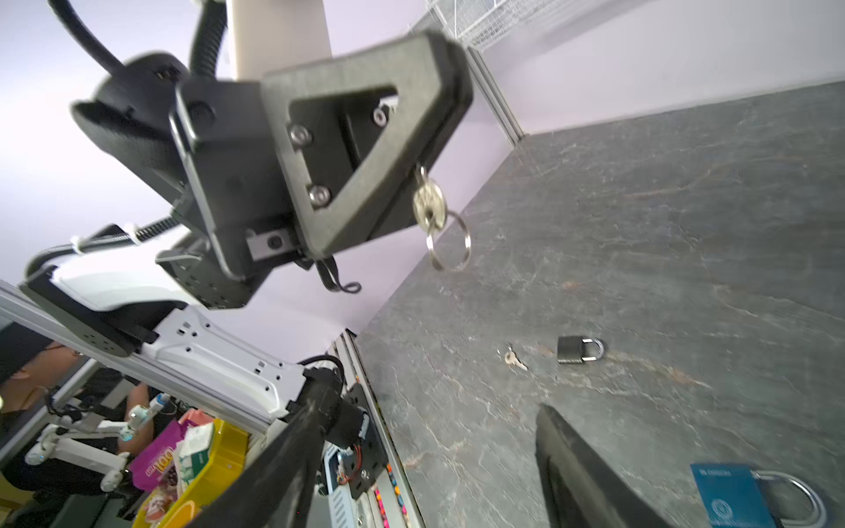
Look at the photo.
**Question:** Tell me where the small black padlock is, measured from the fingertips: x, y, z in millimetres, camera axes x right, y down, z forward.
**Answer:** (176, 61, 260)

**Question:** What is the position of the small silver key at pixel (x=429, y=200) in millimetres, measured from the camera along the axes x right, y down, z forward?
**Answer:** (1, -16, 93)

